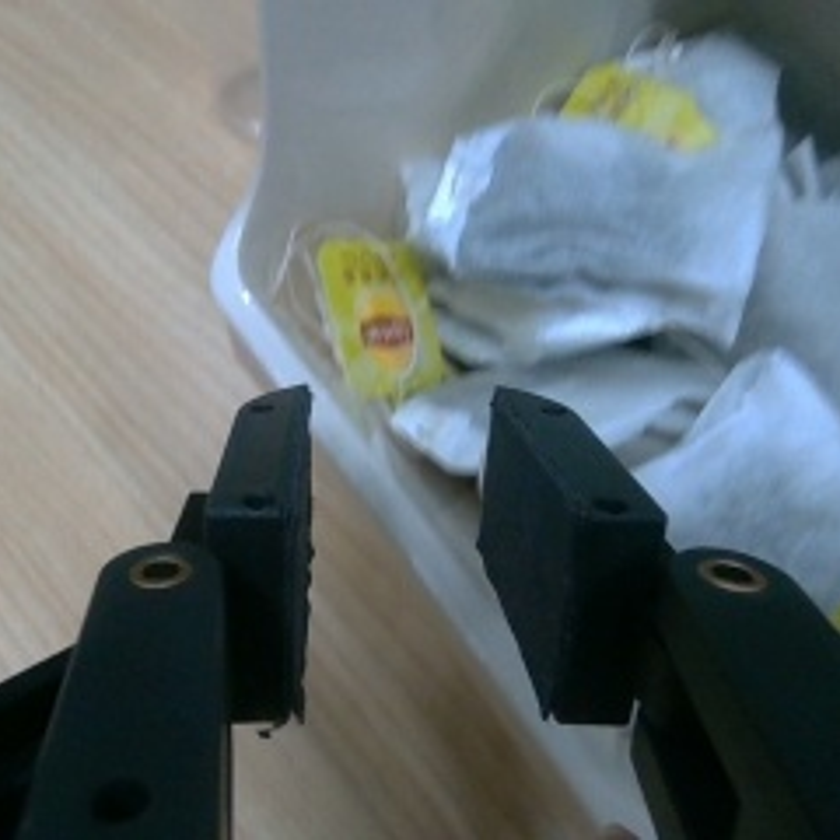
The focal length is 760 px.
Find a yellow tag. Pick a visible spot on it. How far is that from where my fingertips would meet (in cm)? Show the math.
Where the fingertips would meet: pixel (384, 463), depth ~ 11.2 cm
Yellow tag: pixel (621, 96), depth ~ 15.4 cm
Ahead = object depth - fingertip depth = 15.4 - 11.2 = 4.2 cm
Right of the fingertips ~ 5.2 cm
Down from the fingertips ~ -7.2 cm
Distance = sqrt(ahead**2 + right**2 + down**2) = sqrt(4.2**2 + 5.2**2 + (-7.2)**2) = 9.8 cm
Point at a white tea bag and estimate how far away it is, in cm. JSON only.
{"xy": [764, 491], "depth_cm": 11.8}
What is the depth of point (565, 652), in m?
0.08
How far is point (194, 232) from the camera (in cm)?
22.3
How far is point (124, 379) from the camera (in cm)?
19.3
